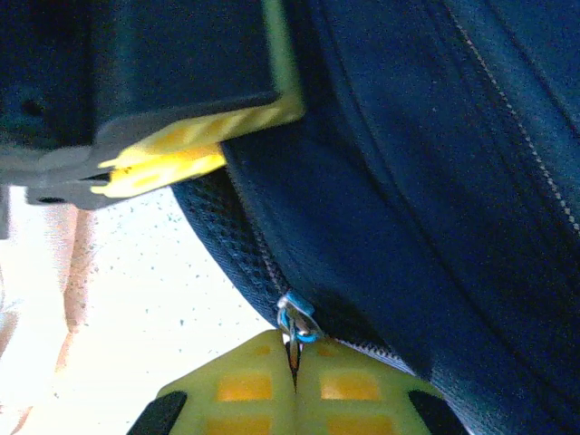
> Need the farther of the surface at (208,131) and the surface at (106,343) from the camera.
The surface at (106,343).
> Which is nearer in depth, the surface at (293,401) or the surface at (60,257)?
The surface at (293,401).
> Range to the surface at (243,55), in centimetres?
6.9 cm.
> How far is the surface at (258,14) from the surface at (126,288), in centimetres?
19.8 cm.
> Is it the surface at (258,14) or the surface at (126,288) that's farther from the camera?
The surface at (126,288).
